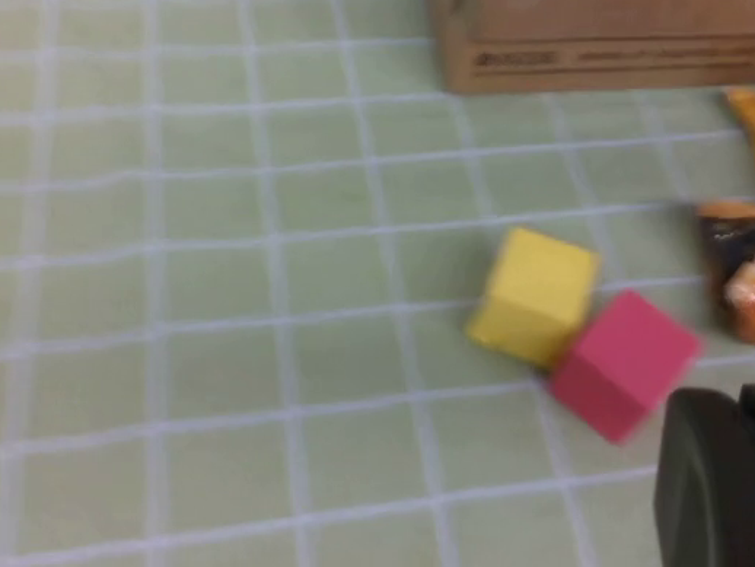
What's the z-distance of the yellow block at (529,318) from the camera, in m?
0.345
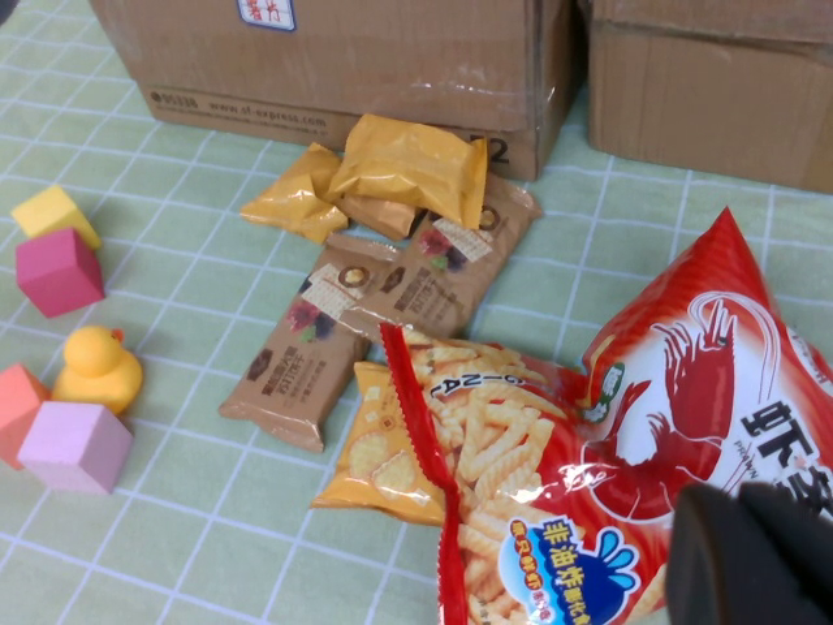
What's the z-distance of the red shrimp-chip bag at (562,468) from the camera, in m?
0.311
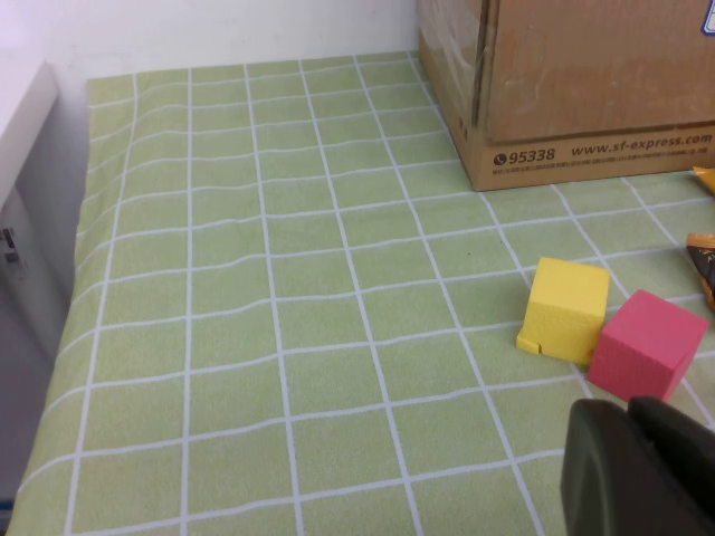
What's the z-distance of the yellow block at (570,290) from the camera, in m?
0.346
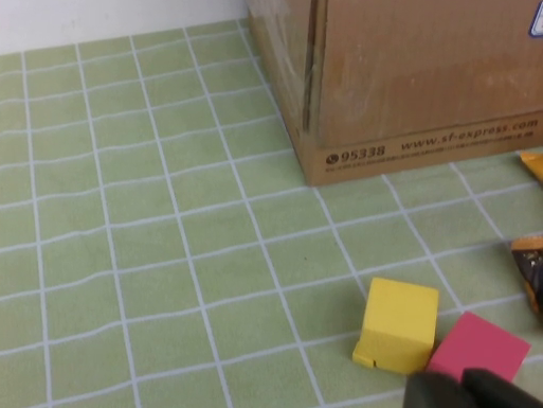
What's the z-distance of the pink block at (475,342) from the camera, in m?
0.333
